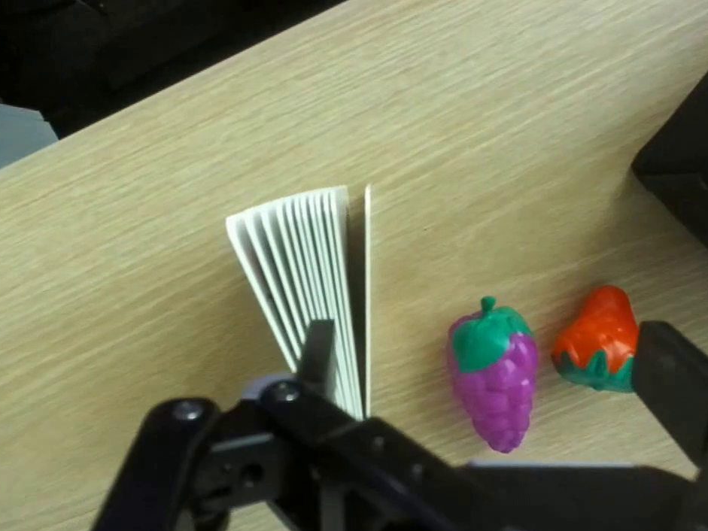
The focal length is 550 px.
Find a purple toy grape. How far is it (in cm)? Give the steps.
Position in the image: (496, 383)
Endpoints: (451, 375), (536, 375)
Size in pixels = 536 − 451 = 85 px
True size ≈ 3.8 cm
Distance = focal length × true size ÷ size in pixels = 550 × 3.8 ÷ 85 = 24.6 cm
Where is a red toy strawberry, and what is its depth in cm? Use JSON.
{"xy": [600, 334], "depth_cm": 25.7}
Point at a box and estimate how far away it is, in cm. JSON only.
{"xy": [694, 157], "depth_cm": 22.6}
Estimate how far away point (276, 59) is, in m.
0.263
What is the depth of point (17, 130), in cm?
91.9
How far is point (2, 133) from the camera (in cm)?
87.3
